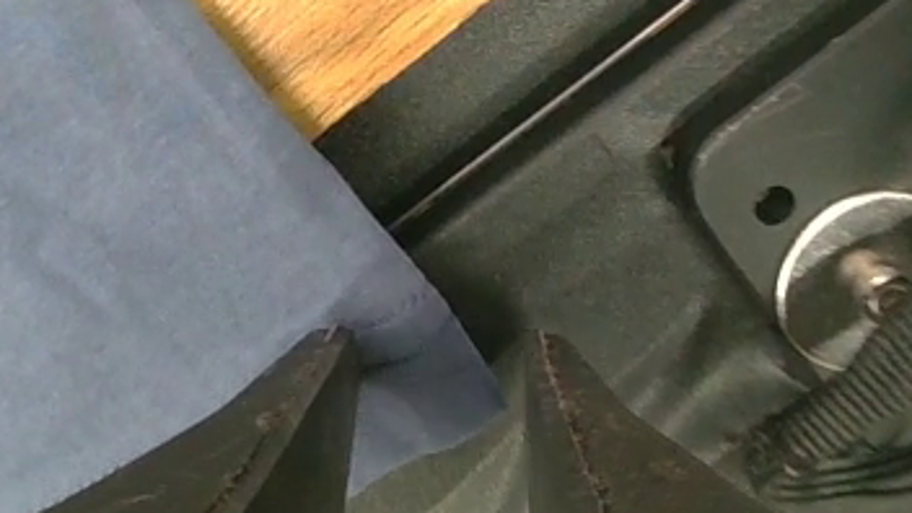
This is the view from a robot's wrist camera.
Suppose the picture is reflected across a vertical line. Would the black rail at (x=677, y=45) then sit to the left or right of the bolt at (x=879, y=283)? right
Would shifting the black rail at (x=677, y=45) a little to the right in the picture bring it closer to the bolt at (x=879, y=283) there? yes
